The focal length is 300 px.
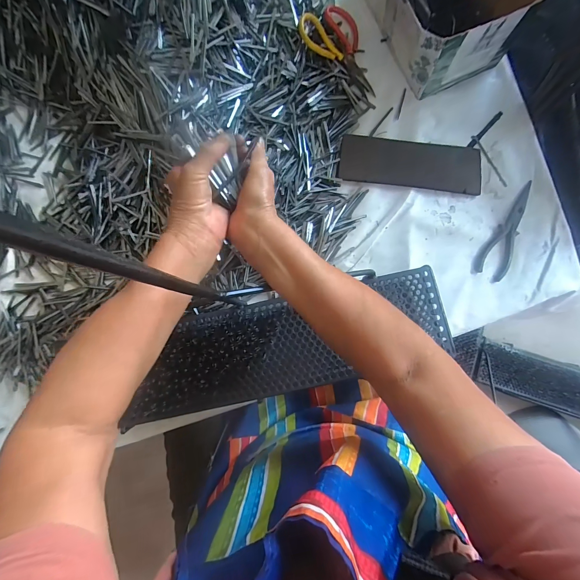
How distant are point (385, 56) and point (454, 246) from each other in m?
0.393

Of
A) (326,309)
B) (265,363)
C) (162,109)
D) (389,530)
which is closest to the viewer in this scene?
(389,530)

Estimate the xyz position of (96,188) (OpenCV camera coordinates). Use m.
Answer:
(-0.331, -0.173, 0.507)

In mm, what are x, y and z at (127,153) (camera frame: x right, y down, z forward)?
(-282, -236, 516)

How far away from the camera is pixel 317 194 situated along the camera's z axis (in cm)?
54.1

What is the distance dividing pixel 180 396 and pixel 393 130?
58.6 cm

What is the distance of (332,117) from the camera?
552 millimetres

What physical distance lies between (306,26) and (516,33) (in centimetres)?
35.7

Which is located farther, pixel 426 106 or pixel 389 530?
pixel 426 106

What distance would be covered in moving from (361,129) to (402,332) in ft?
1.427

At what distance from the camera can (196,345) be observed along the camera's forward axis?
441mm

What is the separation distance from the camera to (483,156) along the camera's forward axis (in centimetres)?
54.9

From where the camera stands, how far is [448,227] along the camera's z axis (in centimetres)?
53.8

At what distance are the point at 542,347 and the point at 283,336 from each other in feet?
3.719

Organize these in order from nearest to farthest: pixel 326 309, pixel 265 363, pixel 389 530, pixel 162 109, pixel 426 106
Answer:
pixel 389 530 < pixel 326 309 < pixel 265 363 < pixel 162 109 < pixel 426 106

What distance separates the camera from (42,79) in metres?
0.538

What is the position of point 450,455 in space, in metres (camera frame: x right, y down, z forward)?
(0.117, 0.120, 0.216)

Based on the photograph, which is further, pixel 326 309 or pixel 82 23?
pixel 82 23

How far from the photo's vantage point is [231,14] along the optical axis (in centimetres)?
51.4

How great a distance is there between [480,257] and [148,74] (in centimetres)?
64.9

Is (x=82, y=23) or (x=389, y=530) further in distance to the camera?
(x=82, y=23)

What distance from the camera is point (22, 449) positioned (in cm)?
22.8

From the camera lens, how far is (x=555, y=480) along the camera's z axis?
0.179 metres
